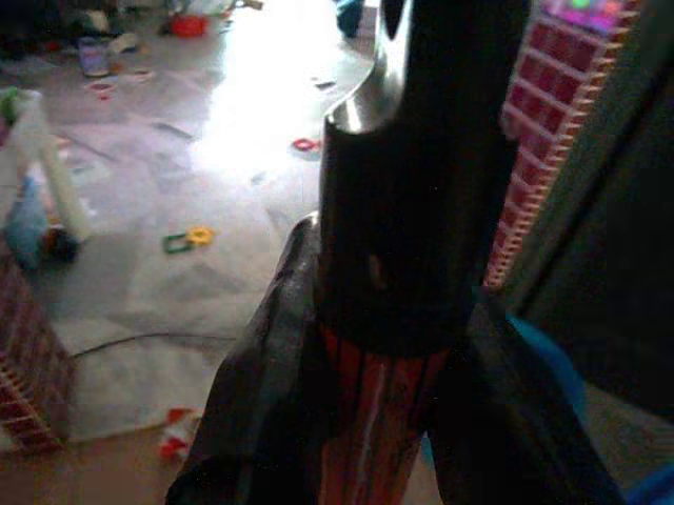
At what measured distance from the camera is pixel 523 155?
2.484 feet

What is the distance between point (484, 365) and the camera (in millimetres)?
62

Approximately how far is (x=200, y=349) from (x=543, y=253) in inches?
29.91

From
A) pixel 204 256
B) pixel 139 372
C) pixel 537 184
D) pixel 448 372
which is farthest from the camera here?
pixel 204 256

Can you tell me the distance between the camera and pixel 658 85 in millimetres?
617

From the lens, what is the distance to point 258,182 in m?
1.473

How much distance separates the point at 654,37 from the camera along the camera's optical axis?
1.839 feet

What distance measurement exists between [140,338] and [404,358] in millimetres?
1040

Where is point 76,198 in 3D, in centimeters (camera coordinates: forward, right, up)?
(112.9, -69.5, 13.6)

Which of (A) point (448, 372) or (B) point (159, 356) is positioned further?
(B) point (159, 356)

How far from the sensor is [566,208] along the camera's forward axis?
2.522 feet

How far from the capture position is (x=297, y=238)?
0.082 metres

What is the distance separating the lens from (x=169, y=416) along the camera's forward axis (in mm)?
853

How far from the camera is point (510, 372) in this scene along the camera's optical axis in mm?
61

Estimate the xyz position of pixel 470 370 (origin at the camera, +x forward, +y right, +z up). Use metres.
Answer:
(0.063, 0.019, -0.018)

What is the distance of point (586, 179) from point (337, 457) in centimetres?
78.3

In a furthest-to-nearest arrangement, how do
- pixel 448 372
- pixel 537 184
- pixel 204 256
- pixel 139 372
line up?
pixel 204 256
pixel 139 372
pixel 537 184
pixel 448 372

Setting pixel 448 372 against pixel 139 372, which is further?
pixel 139 372

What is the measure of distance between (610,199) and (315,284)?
0.832 metres

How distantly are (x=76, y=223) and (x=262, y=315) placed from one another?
127.4cm

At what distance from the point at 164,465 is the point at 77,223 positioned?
0.694 meters

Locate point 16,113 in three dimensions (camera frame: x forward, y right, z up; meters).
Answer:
(0.888, -0.669, 0.283)

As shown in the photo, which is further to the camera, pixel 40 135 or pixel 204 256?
pixel 204 256
